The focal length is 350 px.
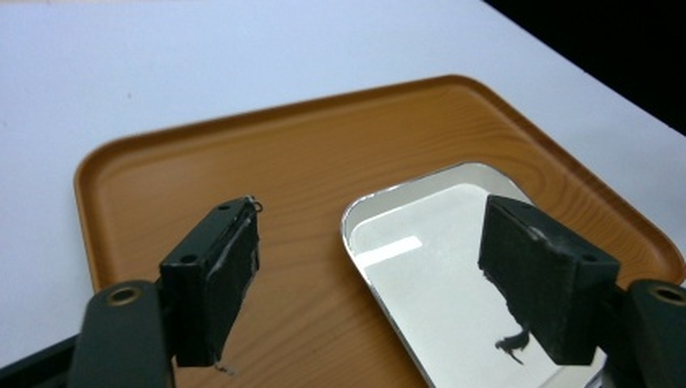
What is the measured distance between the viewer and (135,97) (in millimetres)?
280

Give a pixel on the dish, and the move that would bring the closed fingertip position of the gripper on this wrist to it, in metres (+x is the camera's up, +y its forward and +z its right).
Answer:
(437, 261), offset (-0.037, 0.122, 0.054)

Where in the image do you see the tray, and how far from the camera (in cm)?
(309, 162), 26.8 cm

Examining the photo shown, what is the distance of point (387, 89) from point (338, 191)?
0.140 metres

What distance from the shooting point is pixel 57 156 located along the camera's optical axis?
23.1 cm

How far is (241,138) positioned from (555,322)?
0.794ft

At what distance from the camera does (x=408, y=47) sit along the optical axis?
0.432 meters

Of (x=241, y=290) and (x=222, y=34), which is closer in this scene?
(x=241, y=290)

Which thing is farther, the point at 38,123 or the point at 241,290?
the point at 38,123

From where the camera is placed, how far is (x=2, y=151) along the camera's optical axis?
224mm

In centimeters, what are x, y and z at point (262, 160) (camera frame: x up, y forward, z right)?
(2.5, 26.0, -5.9)

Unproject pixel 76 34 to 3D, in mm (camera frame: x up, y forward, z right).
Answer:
(144, 313, -240)

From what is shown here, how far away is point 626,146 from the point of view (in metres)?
0.387

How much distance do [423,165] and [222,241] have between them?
23.8cm

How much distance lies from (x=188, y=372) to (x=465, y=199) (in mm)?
218

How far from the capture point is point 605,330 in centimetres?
6.5

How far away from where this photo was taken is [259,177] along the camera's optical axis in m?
0.250

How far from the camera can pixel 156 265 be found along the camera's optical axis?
0.638 feet

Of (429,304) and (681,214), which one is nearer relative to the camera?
(429,304)
